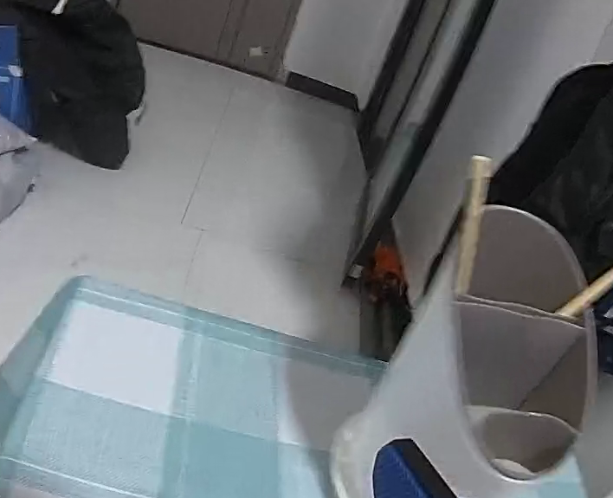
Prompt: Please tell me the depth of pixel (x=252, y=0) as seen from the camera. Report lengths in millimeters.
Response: about 2245 mm

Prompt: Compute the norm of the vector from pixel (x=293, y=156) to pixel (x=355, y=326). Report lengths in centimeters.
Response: about 79.5 cm

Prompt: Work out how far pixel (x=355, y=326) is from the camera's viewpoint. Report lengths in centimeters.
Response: about 116.1 cm

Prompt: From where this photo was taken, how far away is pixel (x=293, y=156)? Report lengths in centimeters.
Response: about 178.1 cm

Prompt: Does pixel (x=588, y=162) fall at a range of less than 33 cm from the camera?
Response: no

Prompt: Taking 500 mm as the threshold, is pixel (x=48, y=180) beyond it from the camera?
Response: yes

